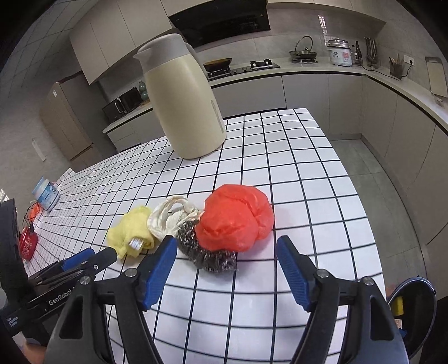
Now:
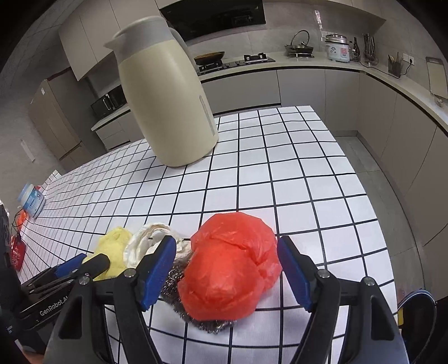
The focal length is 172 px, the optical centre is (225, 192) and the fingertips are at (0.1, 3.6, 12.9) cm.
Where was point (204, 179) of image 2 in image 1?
[214, 167]
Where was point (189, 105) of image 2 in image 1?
[202, 107]
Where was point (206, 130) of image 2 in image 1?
[216, 129]
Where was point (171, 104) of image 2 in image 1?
[189, 107]
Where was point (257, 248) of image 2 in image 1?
[254, 204]
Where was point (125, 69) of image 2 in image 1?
[150, 77]
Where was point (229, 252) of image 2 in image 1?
[233, 203]
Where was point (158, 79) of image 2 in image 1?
[178, 86]
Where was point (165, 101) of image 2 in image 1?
[184, 104]
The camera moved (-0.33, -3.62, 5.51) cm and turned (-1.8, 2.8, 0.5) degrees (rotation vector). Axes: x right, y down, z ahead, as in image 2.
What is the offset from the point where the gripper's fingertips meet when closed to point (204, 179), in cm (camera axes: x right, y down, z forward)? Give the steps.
In image 1: (214, 167)
Lens distortion: small
Corrected for the turn = (214, 167) rotated by (1.8, -2.8, -0.5) degrees = (205, 161)
Disparity in y = 161 − 179 = -18 px
Pixels from centre = 161 − 192 = -31 px
Depth = (focal length × move down − pixels from centre × move ahead) ÷ disparity = (172 × (-3.62) − (-31) × 5.51) ÷ (-18) = (-622.64 − (-170.81)) ÷ (-18) = -451.83 ÷ (-18) = 25.1 cm
Right of the camera = (x − centre x) × depth ÷ focal length = (204 − 225) × 25.1 ÷ 172 = -3.1 cm
Down from the camera = (y − centre y) × depth ÷ focal length = (179 − 192) × 25.1 ÷ 172 = -1.9 cm
From the fingertips = (right, down, depth) − fingertips = (-3.1, -1.9, 25.1) − (0.1, 3.6, 12.9) = (-3.2, -5.5, 12.2) cm
Between the fingers? no
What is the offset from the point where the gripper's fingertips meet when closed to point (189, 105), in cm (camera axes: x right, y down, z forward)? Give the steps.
In image 1: (202, 107)
Lens distortion: too large to triangulate
Estimated depth ≈ 22.5 cm
Right of the camera ≈ -5.3 cm
Down from the camera ≈ -12.9 cm
From the fingertips = (right, down, depth) − fingertips = (-5.3, -12.9, 22.5) − (0.1, 3.6, 12.9) = (-5.4, -16.5, 9.6) cm
Between the fingers? no
